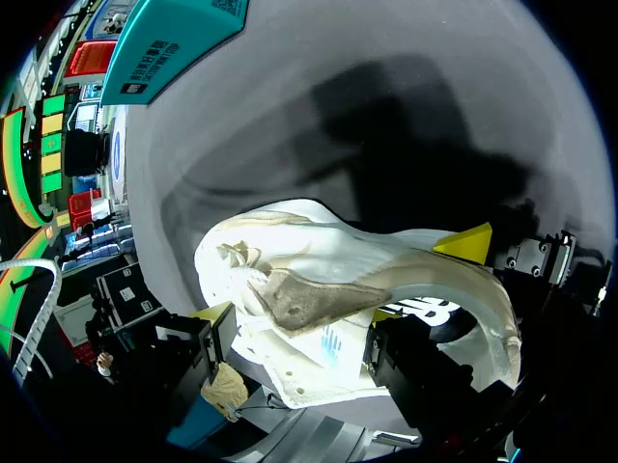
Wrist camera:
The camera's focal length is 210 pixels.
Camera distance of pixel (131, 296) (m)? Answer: around 1.496 m
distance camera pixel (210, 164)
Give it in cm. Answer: around 23.8 cm
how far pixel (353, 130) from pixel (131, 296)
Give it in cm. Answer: around 238.5 cm
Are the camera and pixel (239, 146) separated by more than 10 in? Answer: no
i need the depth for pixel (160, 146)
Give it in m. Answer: around 0.311 m
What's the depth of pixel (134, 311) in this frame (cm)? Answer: around 138.3 cm
